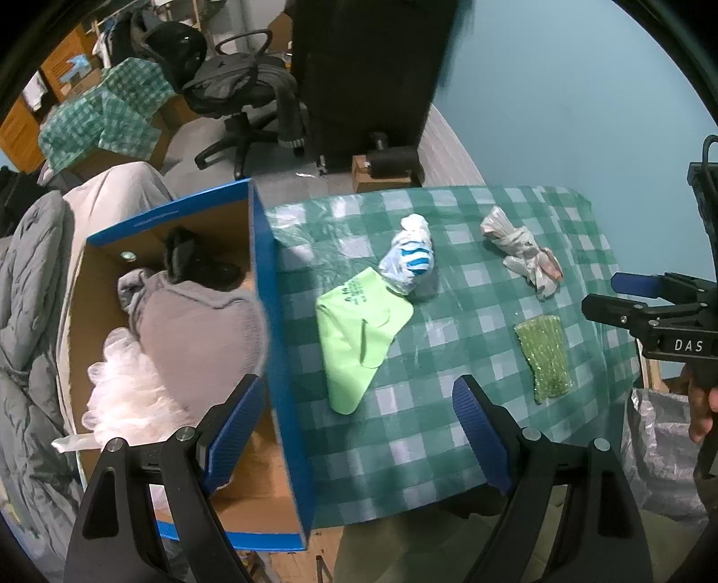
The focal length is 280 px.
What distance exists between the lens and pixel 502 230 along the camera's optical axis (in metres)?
0.303

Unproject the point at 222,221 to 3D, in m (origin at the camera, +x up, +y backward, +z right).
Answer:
(0.085, -0.256, -0.142)

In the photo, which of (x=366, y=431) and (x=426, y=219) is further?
(x=426, y=219)

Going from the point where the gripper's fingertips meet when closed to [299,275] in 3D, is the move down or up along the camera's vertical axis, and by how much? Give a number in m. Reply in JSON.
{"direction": "up", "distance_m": 0.066}

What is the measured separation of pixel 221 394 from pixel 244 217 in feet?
0.607

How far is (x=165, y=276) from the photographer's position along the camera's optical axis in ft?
0.811

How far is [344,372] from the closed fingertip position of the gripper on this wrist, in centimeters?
15.3

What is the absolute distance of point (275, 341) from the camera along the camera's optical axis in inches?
8.93

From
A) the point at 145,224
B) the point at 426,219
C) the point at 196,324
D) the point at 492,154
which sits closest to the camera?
the point at 196,324

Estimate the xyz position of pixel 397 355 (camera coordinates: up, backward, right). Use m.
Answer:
(-0.058, -0.290, 0.043)

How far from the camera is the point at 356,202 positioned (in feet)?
1.127

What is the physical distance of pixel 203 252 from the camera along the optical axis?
10.20 inches

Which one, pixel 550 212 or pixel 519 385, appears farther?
pixel 550 212

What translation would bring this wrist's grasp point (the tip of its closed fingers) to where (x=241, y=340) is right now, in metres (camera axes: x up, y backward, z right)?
(0.012, -0.022, -0.069)

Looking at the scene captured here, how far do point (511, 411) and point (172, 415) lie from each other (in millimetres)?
352

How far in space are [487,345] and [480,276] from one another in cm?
8.7

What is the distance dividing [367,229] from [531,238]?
0.712ft

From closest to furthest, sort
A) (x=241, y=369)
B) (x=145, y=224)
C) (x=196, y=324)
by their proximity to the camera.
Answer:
(x=241, y=369), (x=196, y=324), (x=145, y=224)

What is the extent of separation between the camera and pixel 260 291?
0.195m

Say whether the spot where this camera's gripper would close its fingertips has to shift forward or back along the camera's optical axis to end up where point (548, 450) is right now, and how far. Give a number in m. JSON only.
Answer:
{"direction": "back", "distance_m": 0.072}

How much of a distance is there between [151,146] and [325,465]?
64.54 inches

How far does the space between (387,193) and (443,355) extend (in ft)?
0.724

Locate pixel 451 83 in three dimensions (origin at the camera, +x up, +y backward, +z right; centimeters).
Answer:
(76.8, -69.8, 32.9)

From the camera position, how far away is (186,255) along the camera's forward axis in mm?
240

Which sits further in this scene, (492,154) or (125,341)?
(492,154)

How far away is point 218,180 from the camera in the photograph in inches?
47.30

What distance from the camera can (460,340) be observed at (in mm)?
298
